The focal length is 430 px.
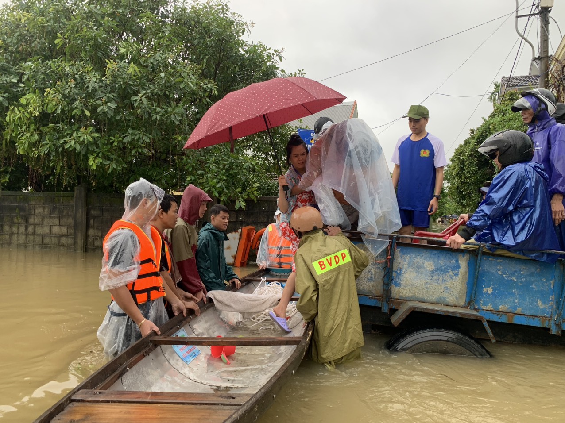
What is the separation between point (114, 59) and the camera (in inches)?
329

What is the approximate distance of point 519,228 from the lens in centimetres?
345

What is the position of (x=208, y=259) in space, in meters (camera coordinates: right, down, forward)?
(-0.82, 0.53, 4.78)

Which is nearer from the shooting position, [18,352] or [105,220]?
[18,352]

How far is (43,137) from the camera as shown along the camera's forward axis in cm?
783

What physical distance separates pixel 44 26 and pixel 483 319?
9172mm

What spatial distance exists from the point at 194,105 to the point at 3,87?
3.66 metres

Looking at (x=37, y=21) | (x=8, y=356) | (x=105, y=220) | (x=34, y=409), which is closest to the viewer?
(x=34, y=409)

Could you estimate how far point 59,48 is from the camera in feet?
28.1

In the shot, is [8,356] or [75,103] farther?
[75,103]

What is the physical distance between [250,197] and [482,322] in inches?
240

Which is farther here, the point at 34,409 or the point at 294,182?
the point at 294,182

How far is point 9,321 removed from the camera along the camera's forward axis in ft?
16.5

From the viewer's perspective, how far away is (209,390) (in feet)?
10.2

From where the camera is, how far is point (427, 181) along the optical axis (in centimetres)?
462

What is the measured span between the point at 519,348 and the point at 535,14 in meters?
10.1

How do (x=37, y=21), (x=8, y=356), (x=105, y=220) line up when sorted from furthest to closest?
(x=105, y=220), (x=37, y=21), (x=8, y=356)

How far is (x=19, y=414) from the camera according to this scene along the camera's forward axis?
9.84 ft

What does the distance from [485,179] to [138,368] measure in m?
9.85

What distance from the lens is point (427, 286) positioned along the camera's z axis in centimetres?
377

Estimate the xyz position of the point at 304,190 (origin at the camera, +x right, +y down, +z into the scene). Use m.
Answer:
(0.22, -0.21, 4.27)

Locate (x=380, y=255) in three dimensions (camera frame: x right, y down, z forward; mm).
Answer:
(883, 397, 3896)

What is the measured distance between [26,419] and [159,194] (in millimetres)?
1794
